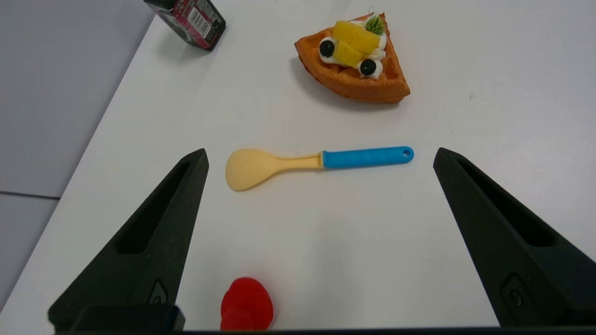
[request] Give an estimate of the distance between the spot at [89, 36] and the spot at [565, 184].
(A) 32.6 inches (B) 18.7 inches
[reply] B
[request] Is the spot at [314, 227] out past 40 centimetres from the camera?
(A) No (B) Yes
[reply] A
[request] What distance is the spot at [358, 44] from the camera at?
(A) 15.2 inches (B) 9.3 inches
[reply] B
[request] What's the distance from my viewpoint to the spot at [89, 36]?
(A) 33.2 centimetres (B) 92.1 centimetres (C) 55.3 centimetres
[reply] A
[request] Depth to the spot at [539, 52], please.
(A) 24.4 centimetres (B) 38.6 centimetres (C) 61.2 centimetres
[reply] A
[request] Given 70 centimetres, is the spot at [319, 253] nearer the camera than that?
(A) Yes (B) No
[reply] A
